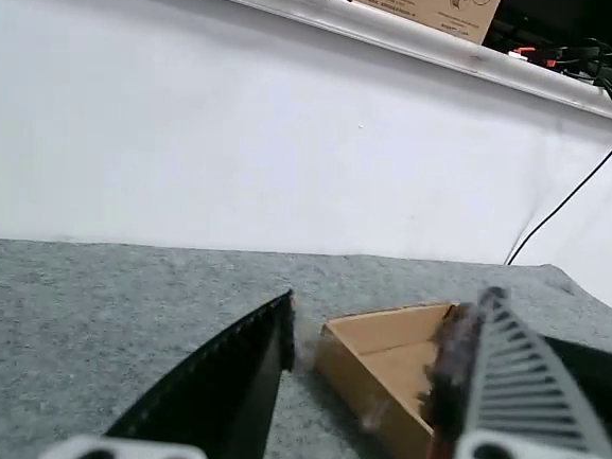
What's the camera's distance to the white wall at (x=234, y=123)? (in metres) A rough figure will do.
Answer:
0.46m
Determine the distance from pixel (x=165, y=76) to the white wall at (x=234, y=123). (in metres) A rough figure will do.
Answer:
0.07m
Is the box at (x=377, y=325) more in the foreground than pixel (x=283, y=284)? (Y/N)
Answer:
Y
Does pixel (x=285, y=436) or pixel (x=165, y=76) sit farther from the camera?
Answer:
pixel (x=165, y=76)
